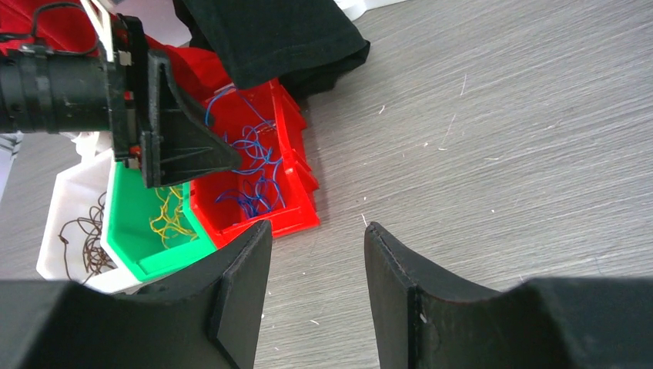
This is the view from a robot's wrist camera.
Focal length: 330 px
For this image, determine the depth of the glossy green plastic bin at (152, 260).
[1] 0.56 m
[2] 0.39 m
[2]
Sideways, where's the glossy green plastic bin at (152, 260) compared to the fingertips?
[1] right: 0.20 m
[2] left: 0.20 m
[2]
